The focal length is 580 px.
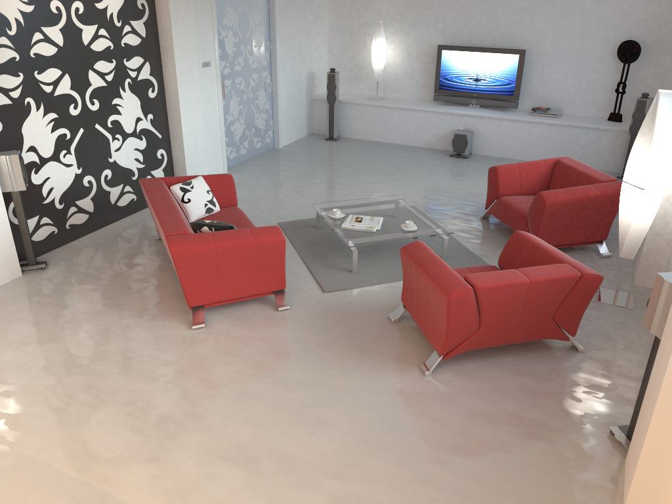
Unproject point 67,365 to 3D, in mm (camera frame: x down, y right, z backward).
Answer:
(807, -1912, -4151)

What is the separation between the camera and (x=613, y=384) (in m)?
4.01

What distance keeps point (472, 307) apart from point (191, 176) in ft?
10.8

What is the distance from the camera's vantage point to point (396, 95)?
10.1 m

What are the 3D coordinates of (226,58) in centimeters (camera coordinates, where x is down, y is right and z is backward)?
(-265, -149, -794)

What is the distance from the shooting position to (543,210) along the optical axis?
5.53 m

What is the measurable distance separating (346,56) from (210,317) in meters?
6.89

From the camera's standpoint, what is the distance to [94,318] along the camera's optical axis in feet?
15.5

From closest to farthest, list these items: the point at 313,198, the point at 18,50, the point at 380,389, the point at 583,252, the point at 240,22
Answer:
the point at 380,389 < the point at 18,50 < the point at 583,252 < the point at 313,198 < the point at 240,22

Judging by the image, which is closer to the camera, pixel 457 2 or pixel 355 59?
pixel 457 2

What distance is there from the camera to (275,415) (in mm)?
3701

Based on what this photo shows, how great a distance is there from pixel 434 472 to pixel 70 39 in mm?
5072

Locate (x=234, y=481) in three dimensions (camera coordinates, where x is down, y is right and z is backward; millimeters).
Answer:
(1265, -559, -3211)

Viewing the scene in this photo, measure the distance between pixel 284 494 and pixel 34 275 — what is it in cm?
355

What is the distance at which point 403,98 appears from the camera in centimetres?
1006

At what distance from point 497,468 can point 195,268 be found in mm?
2571

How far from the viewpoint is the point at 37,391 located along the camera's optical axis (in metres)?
3.89

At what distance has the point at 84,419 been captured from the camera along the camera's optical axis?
3644mm

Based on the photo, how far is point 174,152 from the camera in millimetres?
7165

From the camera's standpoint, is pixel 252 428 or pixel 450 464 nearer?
pixel 450 464

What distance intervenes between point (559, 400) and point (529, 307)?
64cm

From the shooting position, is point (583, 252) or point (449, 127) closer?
point (583, 252)

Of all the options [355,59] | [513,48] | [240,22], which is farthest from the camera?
[355,59]
